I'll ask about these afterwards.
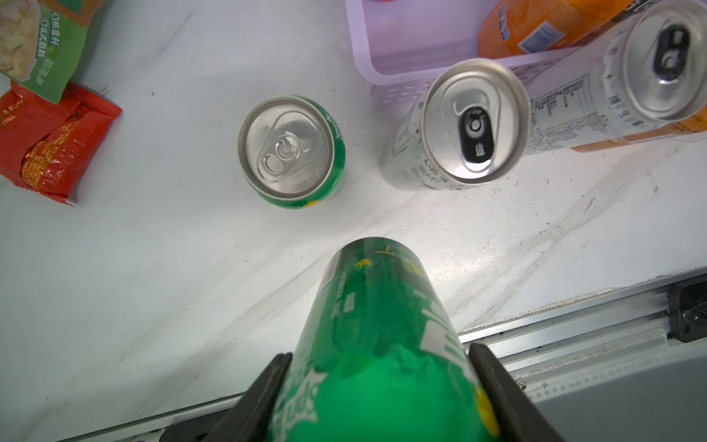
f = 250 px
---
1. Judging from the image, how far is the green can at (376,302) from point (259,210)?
approximately 20.7 cm
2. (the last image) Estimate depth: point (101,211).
approximately 23.6 cm
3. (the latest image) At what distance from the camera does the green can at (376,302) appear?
approximately 7.8 cm
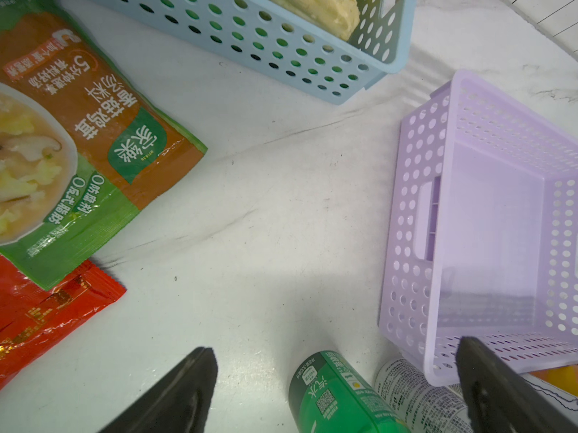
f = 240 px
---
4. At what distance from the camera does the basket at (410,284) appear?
approximately 21.2 cm
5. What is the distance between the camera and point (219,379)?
approximately 21.4 cm
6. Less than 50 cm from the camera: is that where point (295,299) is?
yes
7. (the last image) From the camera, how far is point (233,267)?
approximately 21.8 cm
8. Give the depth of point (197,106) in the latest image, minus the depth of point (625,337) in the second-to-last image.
-10.3 cm
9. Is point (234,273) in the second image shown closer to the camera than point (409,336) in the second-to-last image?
no
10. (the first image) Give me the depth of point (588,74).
approximately 13.9 cm
